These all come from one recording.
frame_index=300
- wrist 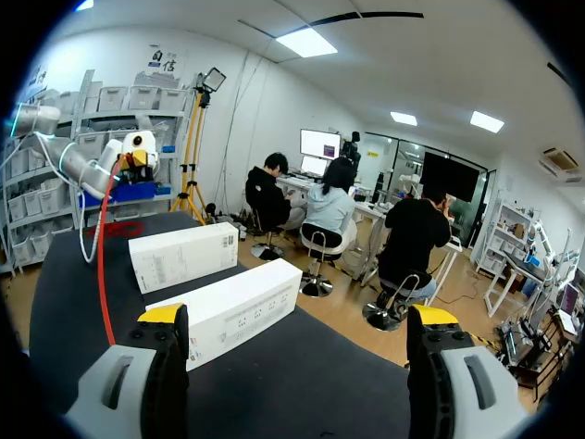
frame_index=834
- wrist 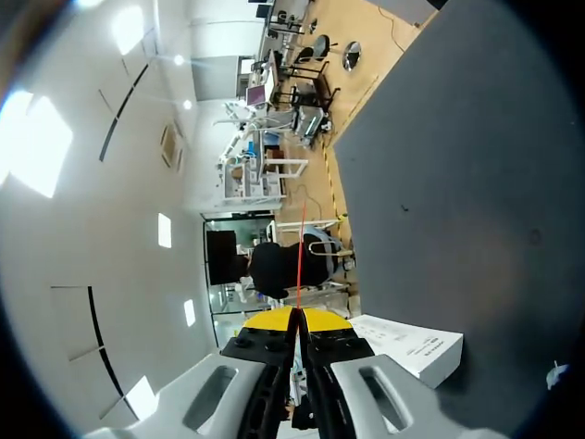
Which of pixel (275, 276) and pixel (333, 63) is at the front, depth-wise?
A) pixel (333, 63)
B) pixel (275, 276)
B
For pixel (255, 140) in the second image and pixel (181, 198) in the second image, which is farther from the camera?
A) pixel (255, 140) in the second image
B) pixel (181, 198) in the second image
B
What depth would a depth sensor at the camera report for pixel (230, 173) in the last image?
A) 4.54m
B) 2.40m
A
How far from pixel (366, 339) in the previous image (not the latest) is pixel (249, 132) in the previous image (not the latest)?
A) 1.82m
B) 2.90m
B
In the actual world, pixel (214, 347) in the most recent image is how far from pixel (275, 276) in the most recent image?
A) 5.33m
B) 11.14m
A
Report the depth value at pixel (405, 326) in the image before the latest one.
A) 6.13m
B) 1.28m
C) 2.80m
B
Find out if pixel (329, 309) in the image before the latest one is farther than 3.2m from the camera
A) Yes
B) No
B
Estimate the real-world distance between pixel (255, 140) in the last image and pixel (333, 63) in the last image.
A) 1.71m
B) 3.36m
A
